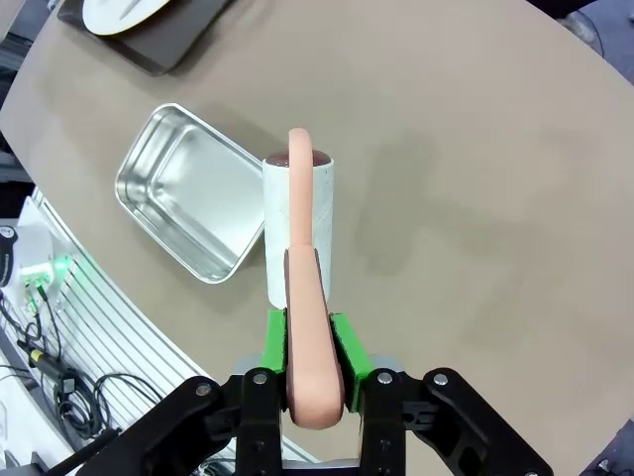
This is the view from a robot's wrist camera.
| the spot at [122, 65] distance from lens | 0.42 m |
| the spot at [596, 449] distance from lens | 0.30 m |
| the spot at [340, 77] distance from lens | 0.36 m |
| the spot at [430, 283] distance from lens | 0.35 m |
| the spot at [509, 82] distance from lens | 0.32 m |
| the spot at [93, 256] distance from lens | 0.44 m |
